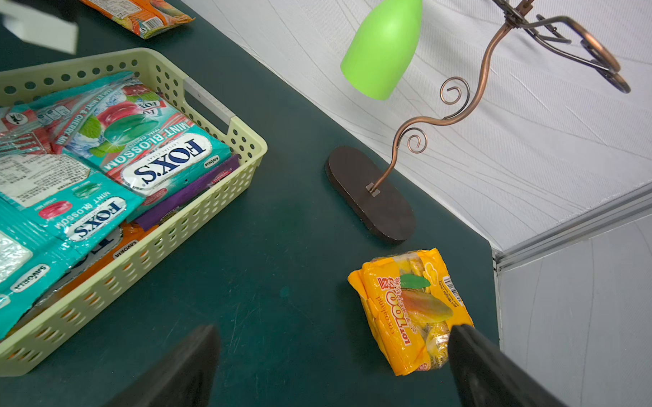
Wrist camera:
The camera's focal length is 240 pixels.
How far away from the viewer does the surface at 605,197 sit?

18.1 inches.

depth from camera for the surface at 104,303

9.1 inches.

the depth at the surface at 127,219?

9.9 inches.

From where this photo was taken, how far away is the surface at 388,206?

19.0 inches.

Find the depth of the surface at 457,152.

20.6 inches.

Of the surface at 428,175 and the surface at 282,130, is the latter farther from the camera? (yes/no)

No.

